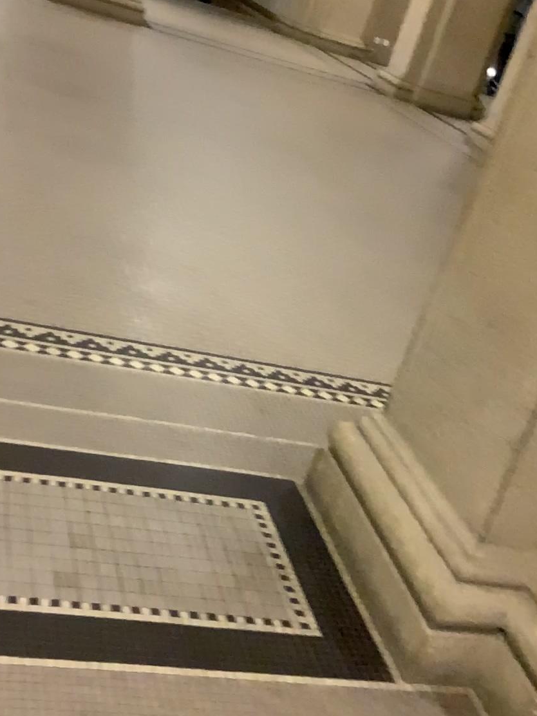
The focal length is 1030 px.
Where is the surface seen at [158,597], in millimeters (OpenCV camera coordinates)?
(-222, 482, 2087)

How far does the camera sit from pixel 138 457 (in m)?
2.55

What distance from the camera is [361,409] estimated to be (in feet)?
8.92

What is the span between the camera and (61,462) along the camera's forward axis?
7.91 ft

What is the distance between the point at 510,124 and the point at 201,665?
125cm

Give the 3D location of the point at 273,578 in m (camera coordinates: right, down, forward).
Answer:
(0.01, 0.48, 2.27)

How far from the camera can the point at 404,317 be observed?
13.9ft

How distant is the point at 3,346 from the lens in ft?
9.45

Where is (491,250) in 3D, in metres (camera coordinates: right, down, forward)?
(0.47, -0.23, 2.16)

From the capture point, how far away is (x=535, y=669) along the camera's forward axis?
2009 mm

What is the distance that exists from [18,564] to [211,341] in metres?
1.44

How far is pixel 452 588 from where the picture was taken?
2101 millimetres

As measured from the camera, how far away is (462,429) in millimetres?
2185

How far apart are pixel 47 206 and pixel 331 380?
1.57 m

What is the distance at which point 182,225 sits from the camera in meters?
4.44
